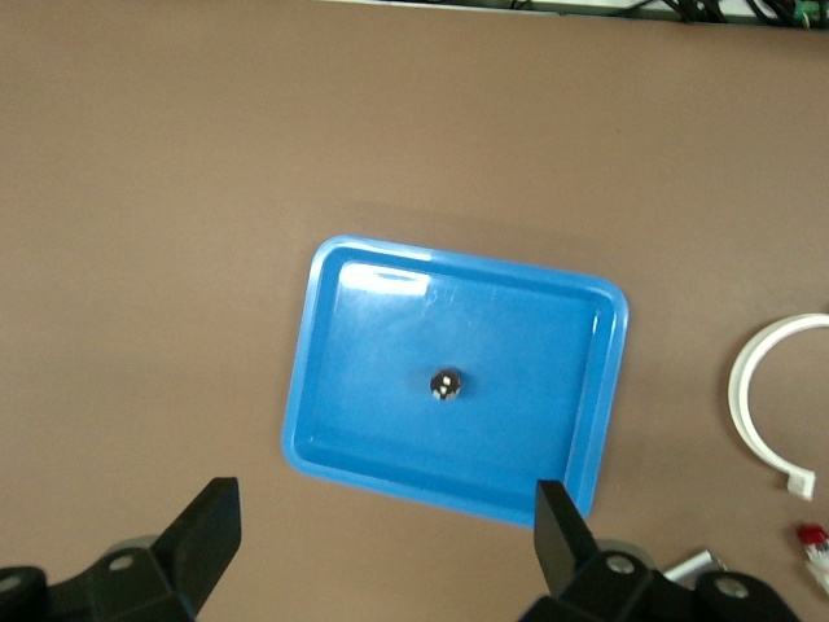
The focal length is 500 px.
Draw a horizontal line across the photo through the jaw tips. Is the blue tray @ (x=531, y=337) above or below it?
The blue tray @ (x=531, y=337) appears above the jaw tips in the photo.
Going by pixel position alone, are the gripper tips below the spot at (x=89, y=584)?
No.
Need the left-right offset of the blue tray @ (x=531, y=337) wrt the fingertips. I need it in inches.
My estimate is 5.1 in right.
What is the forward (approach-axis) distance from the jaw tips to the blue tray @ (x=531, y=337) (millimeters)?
Approx. 375 mm.
